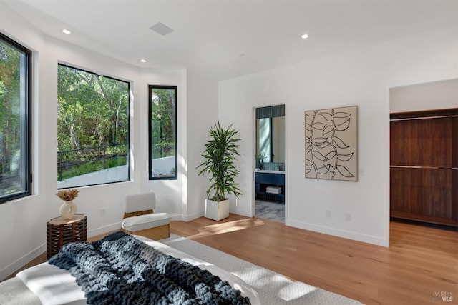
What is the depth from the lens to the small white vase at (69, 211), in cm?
285.7
